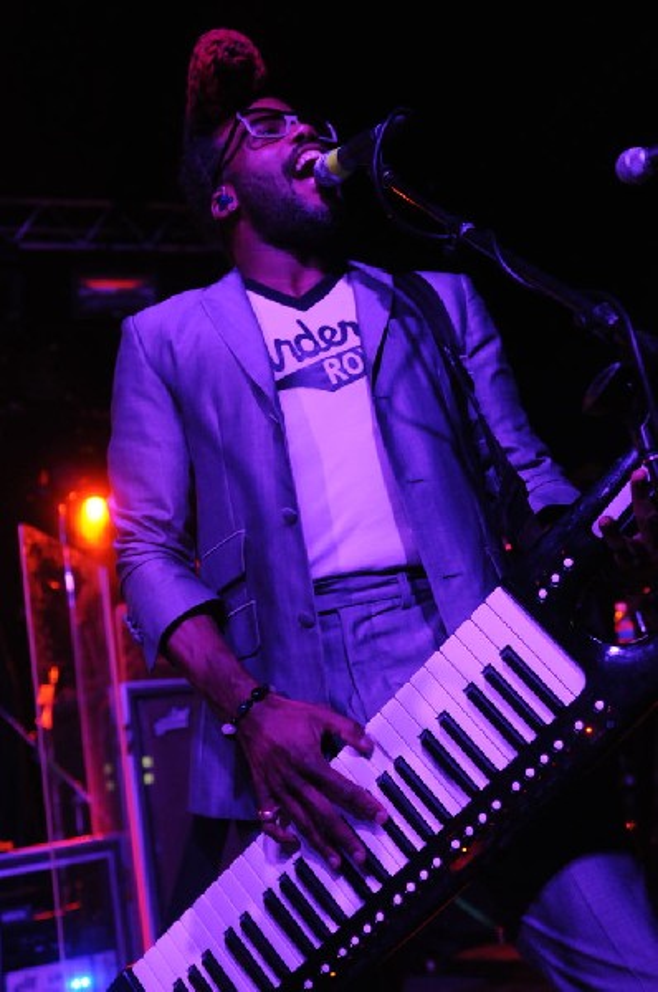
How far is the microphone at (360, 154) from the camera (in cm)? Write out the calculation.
Opposite edges: (313, 171), (407, 115)
Real size across the view ≈ 20.5 cm
Size in the image = √((407 - 313)² + (171 - 115)²) = 109 px
Focal length ≈ 1090 px
Distance = focal length · real size / size in the image = 1090 · 20.5 / 109 = 205.0 cm
